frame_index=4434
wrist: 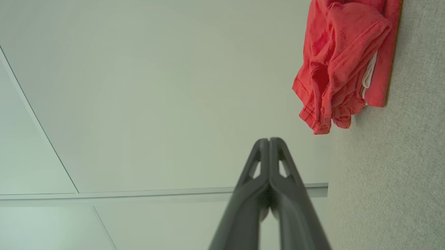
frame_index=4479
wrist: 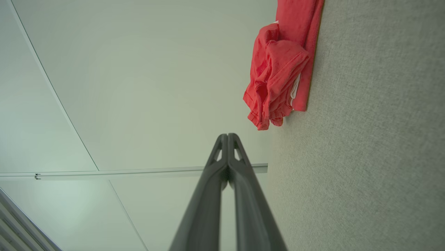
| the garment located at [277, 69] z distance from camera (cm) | 22.2 |
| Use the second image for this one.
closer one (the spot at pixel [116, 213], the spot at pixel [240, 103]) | spot at pixel [240, 103] |
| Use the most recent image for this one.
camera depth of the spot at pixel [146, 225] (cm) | 112.2 |
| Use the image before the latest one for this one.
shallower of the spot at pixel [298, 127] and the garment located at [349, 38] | garment located at [349, 38] |
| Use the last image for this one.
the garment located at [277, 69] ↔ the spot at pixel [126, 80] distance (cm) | 63.4 |
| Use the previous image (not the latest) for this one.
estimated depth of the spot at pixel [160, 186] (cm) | 94.6 |
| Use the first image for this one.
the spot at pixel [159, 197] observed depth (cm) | 94.5 |
